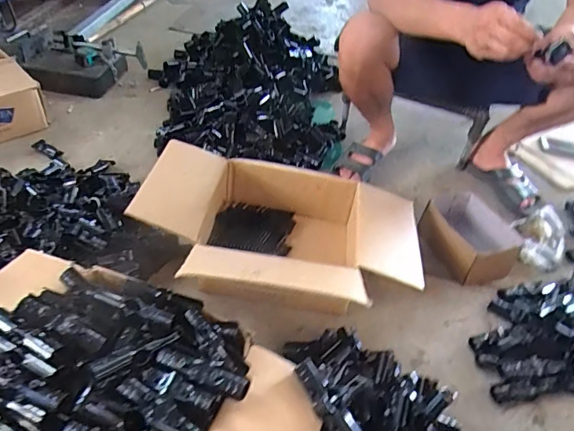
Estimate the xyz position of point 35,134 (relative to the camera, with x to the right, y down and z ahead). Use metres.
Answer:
(-0.706, -0.228, 1.260)

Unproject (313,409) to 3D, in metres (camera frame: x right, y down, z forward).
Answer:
(0.037, 0.269, 0.638)

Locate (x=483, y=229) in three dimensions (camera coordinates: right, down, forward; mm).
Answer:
(482, 34, 1144)

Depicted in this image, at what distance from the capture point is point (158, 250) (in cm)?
94.9

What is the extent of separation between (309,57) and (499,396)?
123.5 centimetres

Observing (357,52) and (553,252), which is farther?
(553,252)

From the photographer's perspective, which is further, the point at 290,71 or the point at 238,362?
the point at 290,71

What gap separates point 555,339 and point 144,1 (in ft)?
6.617

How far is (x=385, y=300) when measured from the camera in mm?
964

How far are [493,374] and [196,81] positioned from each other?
1.186 meters

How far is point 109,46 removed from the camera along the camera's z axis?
148.2 centimetres

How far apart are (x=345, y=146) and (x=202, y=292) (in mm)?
763

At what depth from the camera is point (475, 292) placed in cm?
102.1

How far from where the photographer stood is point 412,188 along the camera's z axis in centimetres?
131.2

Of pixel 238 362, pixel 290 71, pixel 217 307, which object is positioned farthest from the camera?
pixel 290 71

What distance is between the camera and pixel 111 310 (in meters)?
0.683

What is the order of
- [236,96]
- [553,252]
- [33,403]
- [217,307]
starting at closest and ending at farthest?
[33,403] → [217,307] → [553,252] → [236,96]

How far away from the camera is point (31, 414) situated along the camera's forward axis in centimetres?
56.4

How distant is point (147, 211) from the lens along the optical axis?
837mm

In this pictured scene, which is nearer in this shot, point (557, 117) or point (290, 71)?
point (557, 117)

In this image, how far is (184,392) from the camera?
1.966 ft

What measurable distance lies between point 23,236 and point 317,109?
3.137 ft

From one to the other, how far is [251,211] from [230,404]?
530 millimetres
